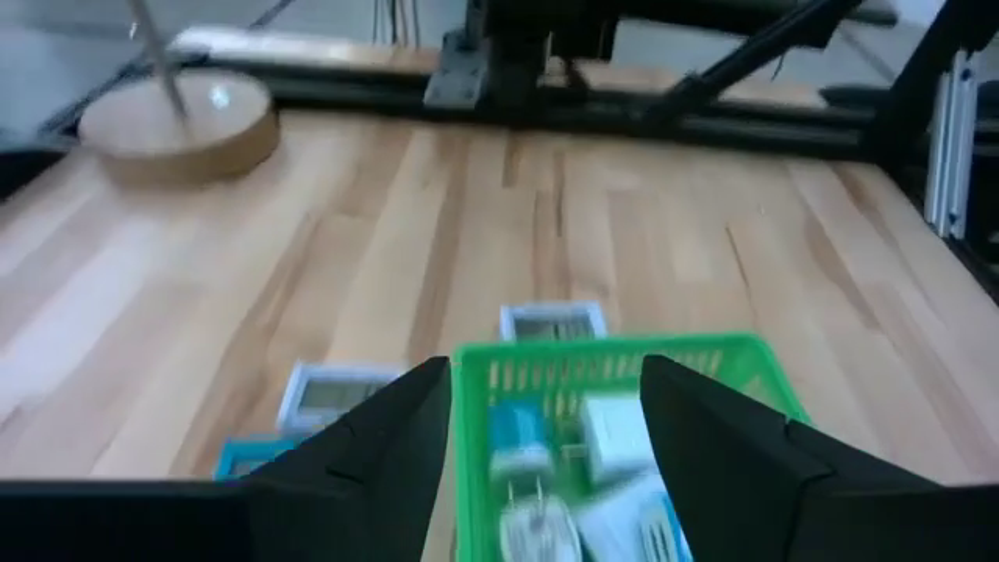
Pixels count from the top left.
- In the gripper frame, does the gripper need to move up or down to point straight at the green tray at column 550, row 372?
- down
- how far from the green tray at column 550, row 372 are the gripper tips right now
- 133 millimetres
